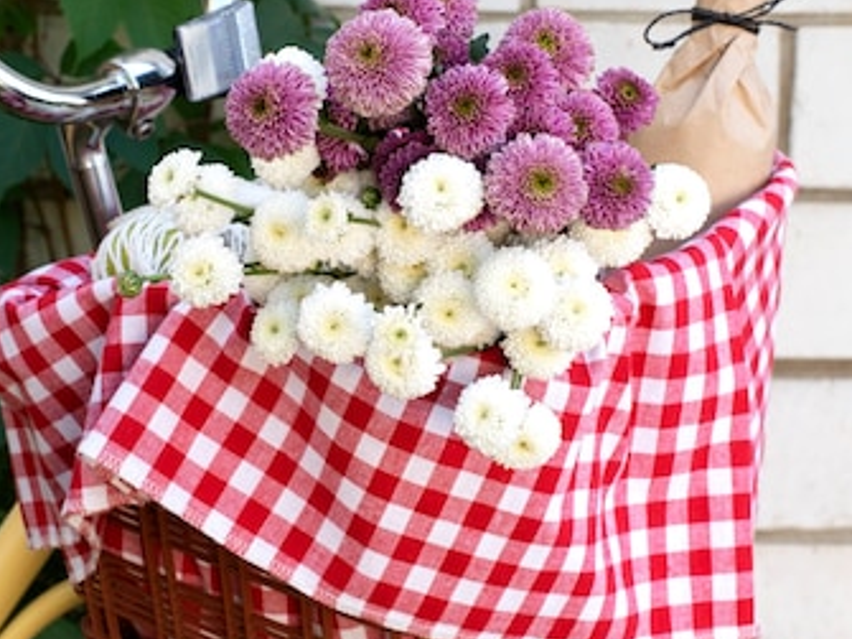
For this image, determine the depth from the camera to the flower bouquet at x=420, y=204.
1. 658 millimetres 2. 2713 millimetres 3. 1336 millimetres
3. 1336 millimetres
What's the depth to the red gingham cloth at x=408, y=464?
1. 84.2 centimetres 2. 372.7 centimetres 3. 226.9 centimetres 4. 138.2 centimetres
4. 138.2 centimetres
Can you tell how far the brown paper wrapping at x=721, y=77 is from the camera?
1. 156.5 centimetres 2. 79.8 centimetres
1. 156.5 centimetres
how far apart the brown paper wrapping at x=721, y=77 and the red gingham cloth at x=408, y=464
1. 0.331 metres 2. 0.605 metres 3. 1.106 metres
1. 0.331 metres
